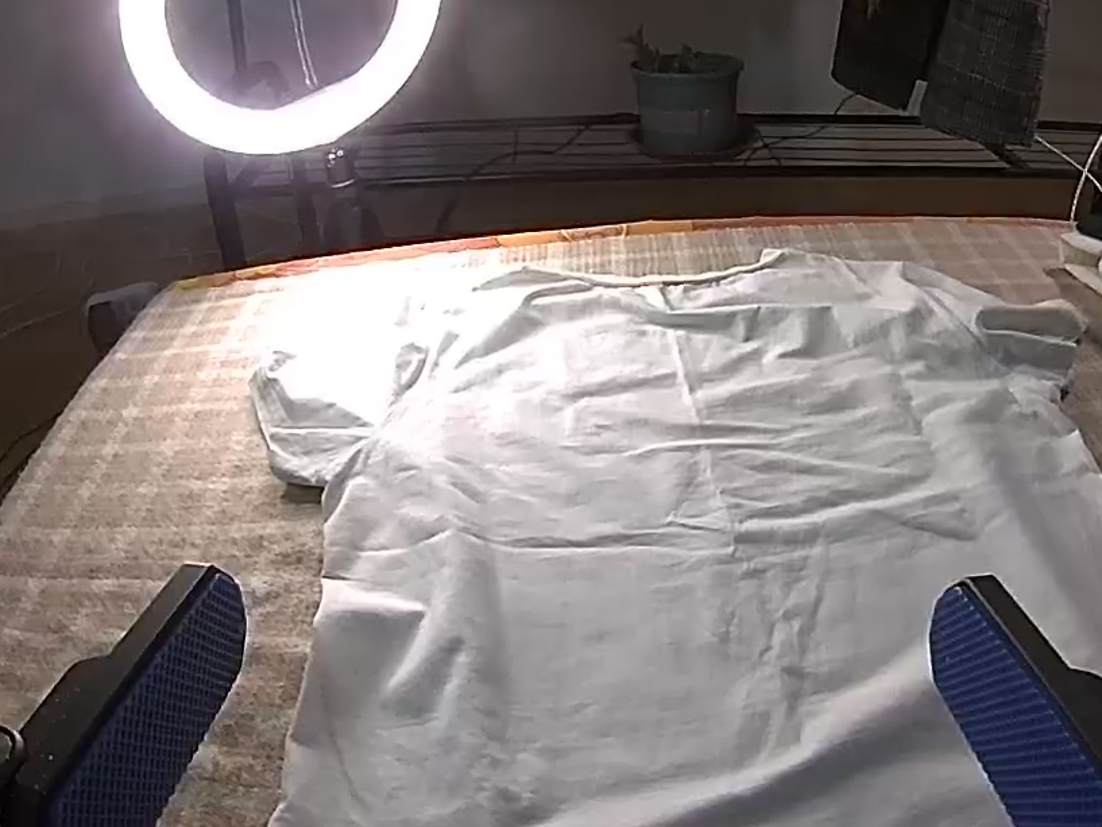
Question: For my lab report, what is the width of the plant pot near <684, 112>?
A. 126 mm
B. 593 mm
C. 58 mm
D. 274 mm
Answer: A

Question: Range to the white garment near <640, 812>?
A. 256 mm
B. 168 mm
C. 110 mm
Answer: A

